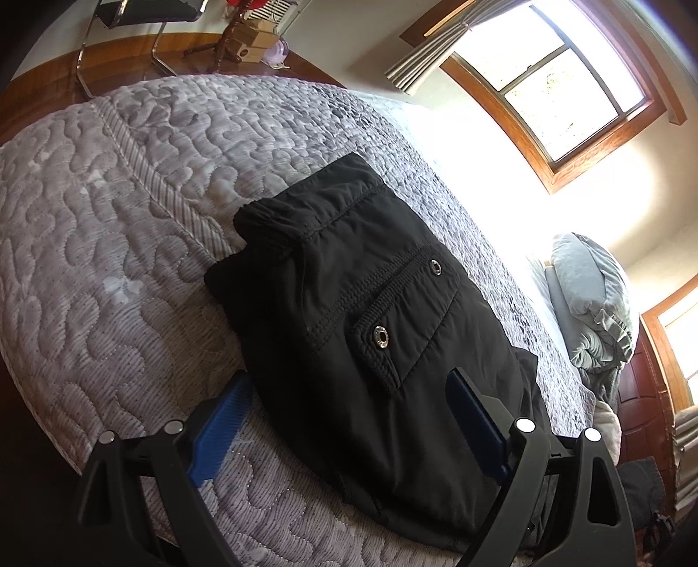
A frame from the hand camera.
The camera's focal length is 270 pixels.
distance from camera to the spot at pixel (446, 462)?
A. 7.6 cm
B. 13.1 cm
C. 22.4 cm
B. 13.1 cm
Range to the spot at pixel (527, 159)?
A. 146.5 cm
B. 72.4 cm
A. 146.5 cm
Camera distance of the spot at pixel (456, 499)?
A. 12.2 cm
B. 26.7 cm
A. 12.2 cm
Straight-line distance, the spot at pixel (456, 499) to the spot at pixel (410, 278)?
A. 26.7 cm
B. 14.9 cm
B. 14.9 cm
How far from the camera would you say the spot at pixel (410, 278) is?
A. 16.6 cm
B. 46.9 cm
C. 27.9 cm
A. 16.6 cm
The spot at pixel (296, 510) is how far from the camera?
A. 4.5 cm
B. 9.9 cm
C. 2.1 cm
B. 9.9 cm
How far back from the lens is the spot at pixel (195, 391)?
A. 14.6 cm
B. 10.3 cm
B. 10.3 cm
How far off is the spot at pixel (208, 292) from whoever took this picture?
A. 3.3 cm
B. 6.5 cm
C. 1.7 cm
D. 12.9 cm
D. 12.9 cm
